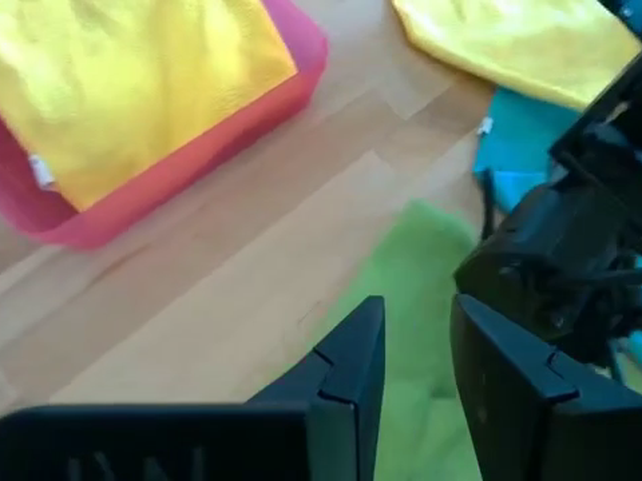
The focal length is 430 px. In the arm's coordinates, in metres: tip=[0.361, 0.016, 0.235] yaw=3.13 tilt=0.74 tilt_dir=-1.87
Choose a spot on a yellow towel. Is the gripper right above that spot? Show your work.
Yellow towel: pixel (107, 75)
Going straight down, the gripper lands at: (310, 375)
Gap right in the image ≈ -0.162 m
Gap up in the image ≈ 0.201 m
Image right, in the arm's axes = (cos(yaw), sin(yaw)) = (cos(3.13), sin(3.13)) = (-1.000, 0.012)
Image up, in the arm's axes = (-sin(yaw), cos(yaw)) = (-0.012, -1.000)
Move = gap right · image right + gap up · image up = -0.162 · (-1.000, 0.012) + 0.201 · (-0.012, -1.000) = (0.160, -0.203) m
New position = tip + move = (0.361, 0.016) + (0.160, -0.203) = (0.521, -0.187) m
Distance to move = √(0.160² + (-0.203)²) = 0.258 m
Lined up (within 0.02 m)? 0.258 ≥ 0.02, so no
